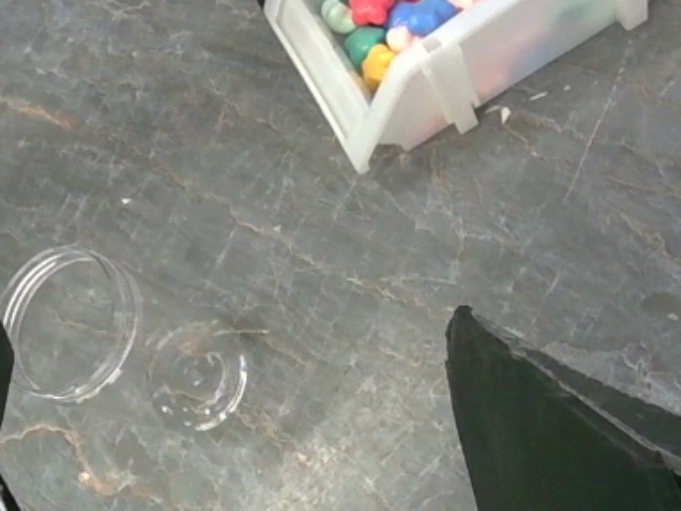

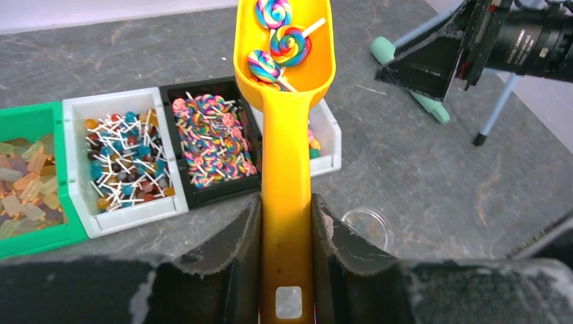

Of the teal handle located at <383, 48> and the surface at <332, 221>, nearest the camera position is the surface at <332, 221>.
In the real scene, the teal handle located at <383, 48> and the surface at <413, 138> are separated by 8.4 inches, point to point.
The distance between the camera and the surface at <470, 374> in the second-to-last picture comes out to 5.5 inches.
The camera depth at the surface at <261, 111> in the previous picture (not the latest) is 17.4 inches.
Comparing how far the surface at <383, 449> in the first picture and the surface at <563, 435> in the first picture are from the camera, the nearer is the surface at <563, 435> in the first picture.
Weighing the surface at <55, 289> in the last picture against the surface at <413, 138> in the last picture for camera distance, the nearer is the surface at <55, 289> in the last picture.
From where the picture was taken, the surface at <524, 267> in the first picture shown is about 14.4 inches away.
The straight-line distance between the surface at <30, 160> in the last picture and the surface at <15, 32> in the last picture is 11.6 inches.
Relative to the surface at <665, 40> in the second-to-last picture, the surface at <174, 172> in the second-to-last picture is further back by 2.8 inches.
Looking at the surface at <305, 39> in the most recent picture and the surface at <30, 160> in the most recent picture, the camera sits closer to the surface at <305, 39> in the most recent picture.
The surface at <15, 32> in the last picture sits 20.3 inches from the camera.
